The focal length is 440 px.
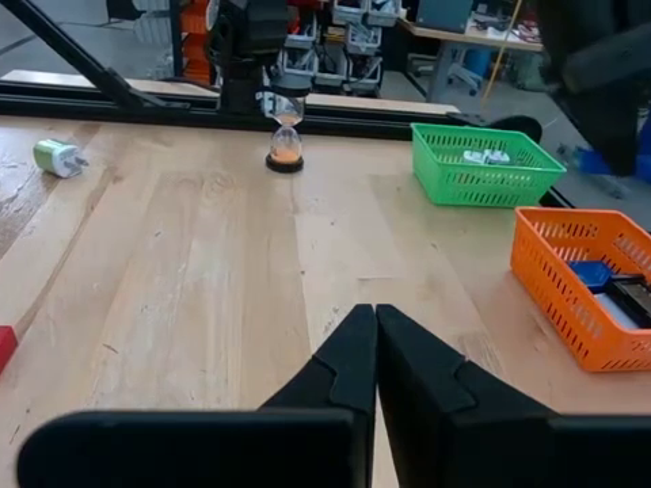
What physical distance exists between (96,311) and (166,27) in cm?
249.9

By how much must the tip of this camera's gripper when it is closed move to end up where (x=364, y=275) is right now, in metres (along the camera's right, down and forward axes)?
(0.021, 0.008, 0.269)

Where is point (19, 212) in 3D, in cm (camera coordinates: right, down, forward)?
(-27.4, -2.9, 39.6)

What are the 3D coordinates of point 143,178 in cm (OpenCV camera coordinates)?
(-19.3, -7.0, 46.8)

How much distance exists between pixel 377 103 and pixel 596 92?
471 millimetres

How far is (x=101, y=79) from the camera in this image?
54.8 cm

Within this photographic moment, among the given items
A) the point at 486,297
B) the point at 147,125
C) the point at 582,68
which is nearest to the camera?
the point at 582,68

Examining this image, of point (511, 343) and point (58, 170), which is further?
point (58, 170)

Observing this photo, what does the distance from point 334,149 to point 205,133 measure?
0.561ft

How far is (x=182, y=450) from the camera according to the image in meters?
0.036

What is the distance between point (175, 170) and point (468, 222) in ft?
1.068

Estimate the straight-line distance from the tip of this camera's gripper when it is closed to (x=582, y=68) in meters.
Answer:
0.229

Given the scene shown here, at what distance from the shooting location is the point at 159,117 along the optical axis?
1.905ft

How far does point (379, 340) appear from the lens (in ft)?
0.278

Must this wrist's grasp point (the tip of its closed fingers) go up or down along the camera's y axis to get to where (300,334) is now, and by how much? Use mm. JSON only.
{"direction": "down", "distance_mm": 46}

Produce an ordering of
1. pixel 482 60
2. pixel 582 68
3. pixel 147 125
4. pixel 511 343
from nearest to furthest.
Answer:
1. pixel 582 68
2. pixel 511 343
3. pixel 147 125
4. pixel 482 60

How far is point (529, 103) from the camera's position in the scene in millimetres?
3485

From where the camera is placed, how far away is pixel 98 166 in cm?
47.8

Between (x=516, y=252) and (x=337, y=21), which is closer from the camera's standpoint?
(x=516, y=252)

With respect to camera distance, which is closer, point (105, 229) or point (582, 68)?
point (582, 68)

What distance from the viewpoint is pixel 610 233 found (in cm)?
40.6

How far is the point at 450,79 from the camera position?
3.553m

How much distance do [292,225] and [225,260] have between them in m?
0.082

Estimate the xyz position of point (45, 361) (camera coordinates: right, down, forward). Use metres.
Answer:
(-0.174, 0.073, 0.274)

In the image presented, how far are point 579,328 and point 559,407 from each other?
0.201ft

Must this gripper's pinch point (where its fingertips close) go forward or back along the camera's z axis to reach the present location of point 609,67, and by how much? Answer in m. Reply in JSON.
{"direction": "forward", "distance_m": 0.136}

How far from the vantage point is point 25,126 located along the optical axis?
538 mm
